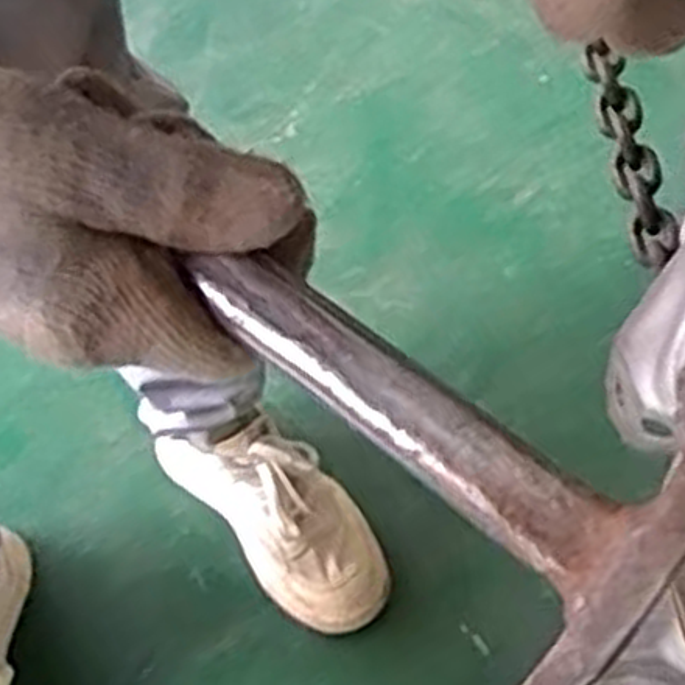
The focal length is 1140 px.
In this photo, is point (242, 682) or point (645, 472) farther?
point (645, 472)

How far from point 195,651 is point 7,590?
0.167 meters

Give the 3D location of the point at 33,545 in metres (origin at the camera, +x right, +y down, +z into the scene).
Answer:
(-0.281, 0.185, 1.027)

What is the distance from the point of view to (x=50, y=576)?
101.5 centimetres

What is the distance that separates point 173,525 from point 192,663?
127mm

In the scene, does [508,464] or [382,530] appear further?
[382,530]

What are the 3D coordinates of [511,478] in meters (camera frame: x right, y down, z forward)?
(0.040, 0.032, 0.273)

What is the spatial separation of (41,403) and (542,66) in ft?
2.539

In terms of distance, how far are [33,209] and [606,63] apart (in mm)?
491

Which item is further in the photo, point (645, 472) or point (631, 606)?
point (645, 472)

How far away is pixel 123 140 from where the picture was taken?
0.290 meters

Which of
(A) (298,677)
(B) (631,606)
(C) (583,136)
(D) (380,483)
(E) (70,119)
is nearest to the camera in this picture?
(B) (631,606)

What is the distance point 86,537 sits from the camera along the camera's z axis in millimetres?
1035

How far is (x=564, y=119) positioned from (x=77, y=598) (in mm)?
820

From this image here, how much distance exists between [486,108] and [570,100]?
108mm

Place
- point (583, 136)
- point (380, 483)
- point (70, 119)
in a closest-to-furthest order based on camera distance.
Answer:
point (70, 119) → point (380, 483) → point (583, 136)

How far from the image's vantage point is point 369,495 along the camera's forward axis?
1.050 meters

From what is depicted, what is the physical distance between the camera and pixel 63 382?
110.2cm

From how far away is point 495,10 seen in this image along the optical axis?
1538mm

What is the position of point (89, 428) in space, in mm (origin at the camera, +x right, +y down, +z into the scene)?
(-241, 82, 1074)

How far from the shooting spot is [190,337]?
30.2cm

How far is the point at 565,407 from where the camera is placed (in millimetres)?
1173

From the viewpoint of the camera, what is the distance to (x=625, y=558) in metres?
0.260
